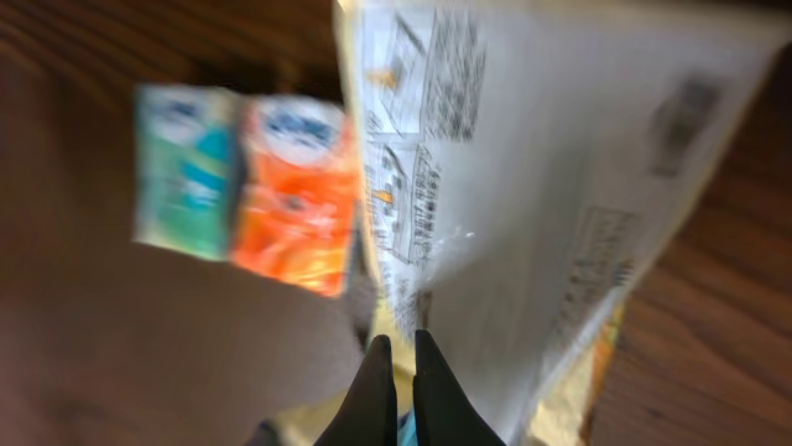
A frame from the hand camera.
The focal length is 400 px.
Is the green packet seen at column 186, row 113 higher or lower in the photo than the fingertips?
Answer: higher
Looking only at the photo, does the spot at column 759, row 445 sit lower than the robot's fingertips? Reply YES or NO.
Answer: YES
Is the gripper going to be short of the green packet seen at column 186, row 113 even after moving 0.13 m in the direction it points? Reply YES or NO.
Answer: NO
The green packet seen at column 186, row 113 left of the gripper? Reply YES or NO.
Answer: YES
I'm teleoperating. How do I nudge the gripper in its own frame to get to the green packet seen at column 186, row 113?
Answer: 0.087 m left / 0.043 m up / 0.098 m forward
